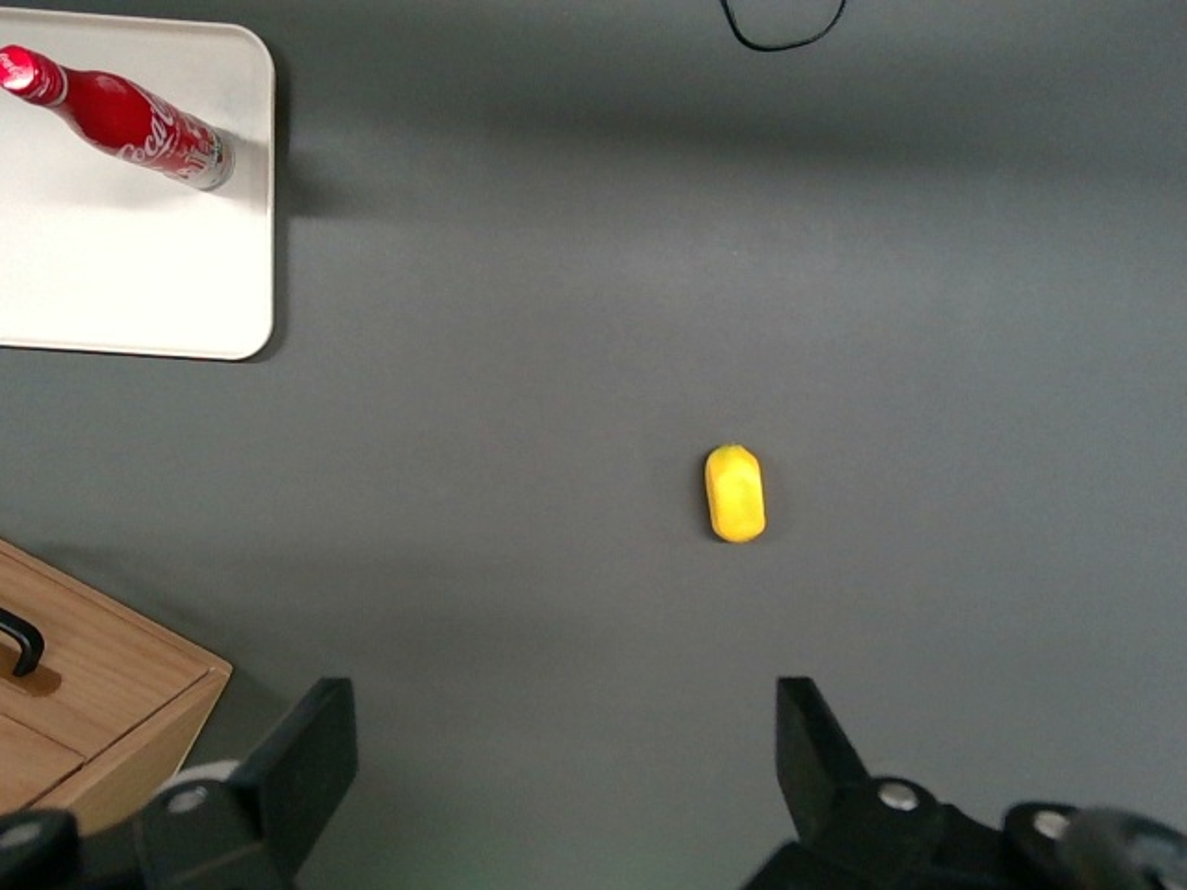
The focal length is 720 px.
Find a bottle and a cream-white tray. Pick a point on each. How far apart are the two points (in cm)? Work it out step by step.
Bottle: pixel (114, 112), depth ≈ 45.2 cm
Cream-white tray: pixel (121, 260), depth ≈ 59.5 cm
Gap across the image ≈ 10.9 cm
Depth gap = 59.5 - 45.2 = 14.3 cm
Distance = √(gap across the image² + depth gap²) = √(10.9² + 14.3²) = 18.0 cm
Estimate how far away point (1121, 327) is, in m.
0.61
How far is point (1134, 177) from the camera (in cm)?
59.4
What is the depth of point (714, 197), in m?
0.59
